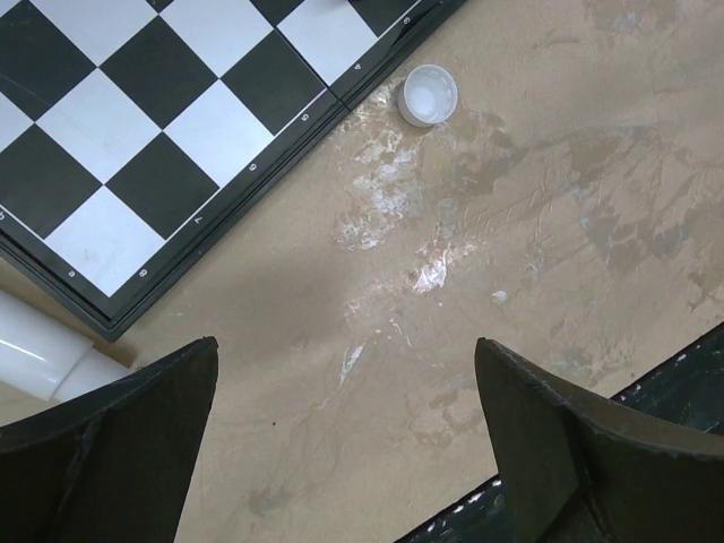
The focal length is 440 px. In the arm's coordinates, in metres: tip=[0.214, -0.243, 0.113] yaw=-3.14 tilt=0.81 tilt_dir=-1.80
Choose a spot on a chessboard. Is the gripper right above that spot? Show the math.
Chessboard: pixel (154, 115)
Going straight down, the gripper lands at: (309, 307)
Error right in the image ≈ -0.073 m
Error up in the image ≈ 0.091 m
Image right, in the arm's axes = (cos(yaw), sin(yaw)) = (cos(-3.14), sin(-3.14)) = (-1.000, -0.002)
Image up, in the arm's axes = (-sin(yaw), cos(yaw)) = (0.002, -1.000)
Move = error right × image right + error up × image up = -0.073 × (-1.000, -0.002) + 0.091 × (0.002, -1.000) = (0.073, -0.091) m
New position = tip + move = (0.214, -0.243) + (0.073, -0.091) = (0.287, -0.334) m
Length of the move = √(0.073² + (-0.091)²) = 0.117 m
Lined up (within 0.02 m)? 0.117 ≥ 0.02, so no
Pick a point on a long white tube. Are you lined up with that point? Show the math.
Long white tube: pixel (49, 361)
Going straight down, the gripper lands at: (309, 307)
Error right in the image ≈ -0.116 m
Error up in the image ≈ -0.017 m
Image right, in the arm's axes = (cos(yaw), sin(yaw)) = (cos(-3.14), sin(-3.14)) = (-1.000, -0.002)
Image up, in the arm's axes = (-sin(yaw), cos(yaw)) = (0.002, -1.000)
Move = error right × image right + error up × image up = -0.116 × (-1.000, -0.002) + (-0.017) × (0.002, -1.000) = (0.116, 0.017) m
New position = tip + move = (0.214, -0.243) + (0.116, 0.017) = (0.330, -0.226) m
Length of the move = √(0.116² + 0.017²) = 0.117 m
Lined up (within 0.02 m)? 0.117 ≥ 0.02, so no
